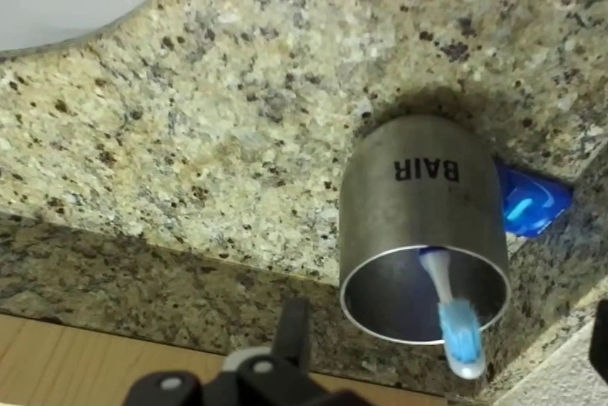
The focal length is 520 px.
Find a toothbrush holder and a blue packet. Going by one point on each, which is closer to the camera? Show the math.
Toothbrush holder: pixel (423, 191), depth ≈ 23.1 cm
Blue packet: pixel (535, 203), depth ≈ 30.8 cm
Compare the depths: 23.1 < 30.8
Closer to the camera: toothbrush holder
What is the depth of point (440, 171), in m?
0.237
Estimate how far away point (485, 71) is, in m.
0.267
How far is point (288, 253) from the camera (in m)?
0.388
